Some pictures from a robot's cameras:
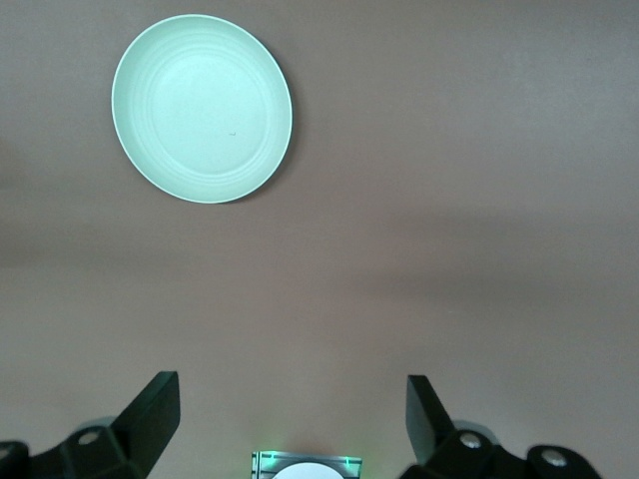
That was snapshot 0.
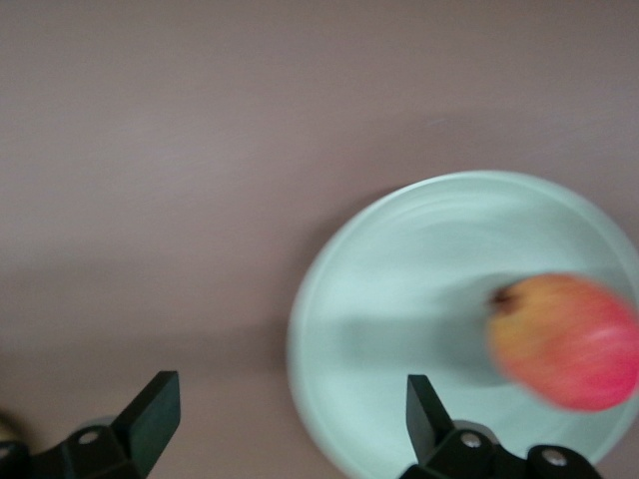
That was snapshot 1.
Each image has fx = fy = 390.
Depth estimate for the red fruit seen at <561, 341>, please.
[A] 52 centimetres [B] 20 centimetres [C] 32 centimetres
B
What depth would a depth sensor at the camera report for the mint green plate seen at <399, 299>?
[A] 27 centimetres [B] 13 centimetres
A
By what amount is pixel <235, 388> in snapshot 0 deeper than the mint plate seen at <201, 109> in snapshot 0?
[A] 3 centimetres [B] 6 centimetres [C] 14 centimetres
C
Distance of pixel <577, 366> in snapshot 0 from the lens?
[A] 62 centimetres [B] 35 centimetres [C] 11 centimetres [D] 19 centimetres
A
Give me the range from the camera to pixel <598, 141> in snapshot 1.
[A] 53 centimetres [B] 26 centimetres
B
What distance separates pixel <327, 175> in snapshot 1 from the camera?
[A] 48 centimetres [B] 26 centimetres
B
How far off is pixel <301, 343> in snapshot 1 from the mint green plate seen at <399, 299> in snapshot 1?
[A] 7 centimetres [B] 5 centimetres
A
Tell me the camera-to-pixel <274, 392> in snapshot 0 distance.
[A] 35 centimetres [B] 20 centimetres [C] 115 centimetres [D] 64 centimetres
D
